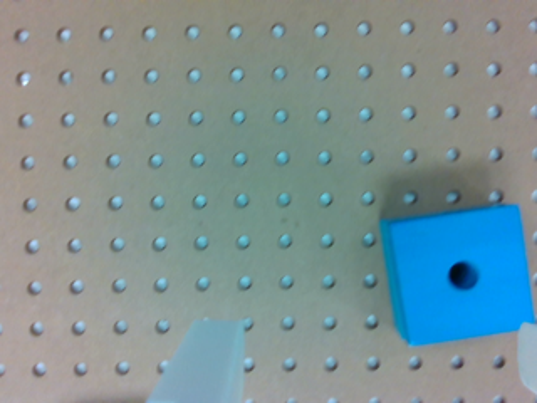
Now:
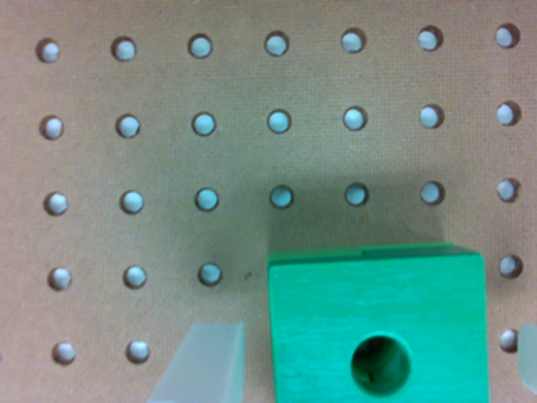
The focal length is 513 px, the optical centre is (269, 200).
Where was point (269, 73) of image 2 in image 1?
[73, 344]
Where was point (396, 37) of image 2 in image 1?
[143, 326]
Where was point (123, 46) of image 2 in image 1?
out of view
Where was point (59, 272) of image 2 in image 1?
out of view
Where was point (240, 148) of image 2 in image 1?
[57, 385]
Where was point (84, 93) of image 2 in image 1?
out of view
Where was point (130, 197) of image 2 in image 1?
out of view
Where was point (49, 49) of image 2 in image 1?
out of view
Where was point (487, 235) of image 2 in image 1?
out of view
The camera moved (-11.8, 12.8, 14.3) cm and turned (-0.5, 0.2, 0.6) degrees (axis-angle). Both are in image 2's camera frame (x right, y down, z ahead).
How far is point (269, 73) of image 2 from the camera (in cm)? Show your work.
In image 1: (73, 344)
Lens distortion: small
Corrected for the turn = (73, 344) rotated by (0.5, -0.2, -0.6) degrees = (73, 341)
Shift in y = 341 − 73 = 268 px
Pixels from centre = 341 − 200 = 141 px
Depth = (focal length × move down − pixels from centre × move ahead) ÷ shift = (513 × 12.8 − 141 × 14.3) ÷ 268 = (6566.4 − 2016.3) ÷ 268 = 4550.1 ÷ 268 = 17.0 cm
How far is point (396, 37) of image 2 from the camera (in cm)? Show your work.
In image 1: (143, 326)
Lens distortion: small
Corrected for the turn = (143, 326) rotated by (0.5, -0.2, -0.6) degrees = (143, 323)
Shift in y = 323 − 37 = 286 px
Pixels from centre = 323 − 200 = 123 px
Depth = (focal length × move down − pixels from centre × move ahead) ÷ shift = (513 × 12.8 − 123 × 14.3) ÷ 286 = (6566.4 − 1758.9) ÷ 286 = 4807.5 ÷ 286 = 16.8 cm
